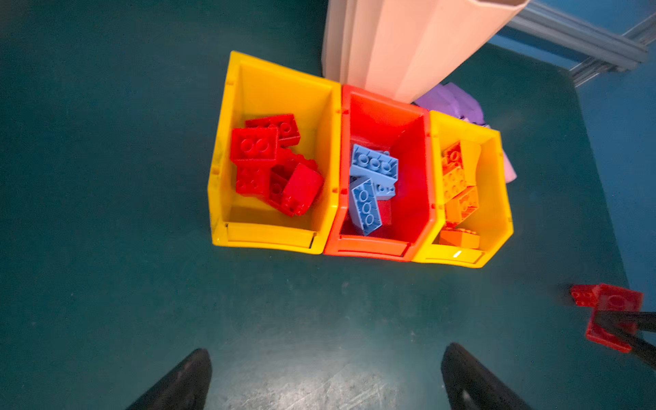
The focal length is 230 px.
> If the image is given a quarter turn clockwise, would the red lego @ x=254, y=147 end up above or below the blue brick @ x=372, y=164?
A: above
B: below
A
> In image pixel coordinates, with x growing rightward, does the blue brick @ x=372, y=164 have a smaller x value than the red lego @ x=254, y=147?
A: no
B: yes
A
